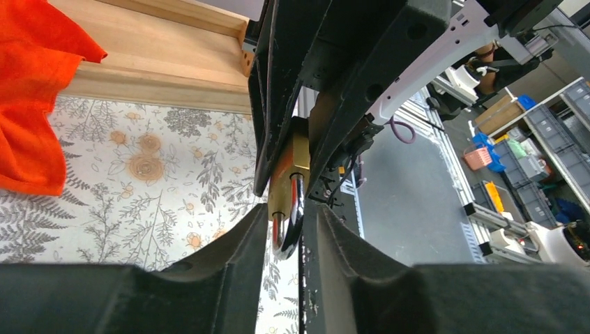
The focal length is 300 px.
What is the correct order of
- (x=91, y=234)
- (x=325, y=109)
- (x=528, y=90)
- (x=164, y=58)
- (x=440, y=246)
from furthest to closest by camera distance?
(x=528, y=90)
(x=440, y=246)
(x=164, y=58)
(x=91, y=234)
(x=325, y=109)

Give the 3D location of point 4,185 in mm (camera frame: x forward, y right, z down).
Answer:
(296, -288, 19)

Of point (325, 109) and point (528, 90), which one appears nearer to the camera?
point (325, 109)

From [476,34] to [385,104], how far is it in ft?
0.462

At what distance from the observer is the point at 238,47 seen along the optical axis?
653mm

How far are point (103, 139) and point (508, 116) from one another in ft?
14.722

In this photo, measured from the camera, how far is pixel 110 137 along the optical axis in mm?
394

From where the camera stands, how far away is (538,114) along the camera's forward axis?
3514 mm

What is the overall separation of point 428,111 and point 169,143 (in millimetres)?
912

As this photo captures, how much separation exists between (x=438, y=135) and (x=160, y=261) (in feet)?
2.987

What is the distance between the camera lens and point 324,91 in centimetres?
17.7

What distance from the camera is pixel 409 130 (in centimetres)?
87.9

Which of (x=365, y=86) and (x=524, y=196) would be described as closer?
(x=365, y=86)

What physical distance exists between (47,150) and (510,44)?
966 mm

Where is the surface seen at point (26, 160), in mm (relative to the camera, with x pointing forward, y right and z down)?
(324, -292, -8)

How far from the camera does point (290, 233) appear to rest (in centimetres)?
13.4

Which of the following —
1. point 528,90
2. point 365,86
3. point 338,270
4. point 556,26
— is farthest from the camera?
point 528,90

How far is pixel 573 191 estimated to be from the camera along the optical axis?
117.98 inches

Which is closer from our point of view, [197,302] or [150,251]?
[197,302]

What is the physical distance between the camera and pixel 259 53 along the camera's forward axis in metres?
0.170

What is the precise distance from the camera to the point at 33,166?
32.4 cm

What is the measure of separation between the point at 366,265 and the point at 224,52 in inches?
24.51

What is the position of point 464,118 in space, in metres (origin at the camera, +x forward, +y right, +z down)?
(3.936, 2.246, -0.646)
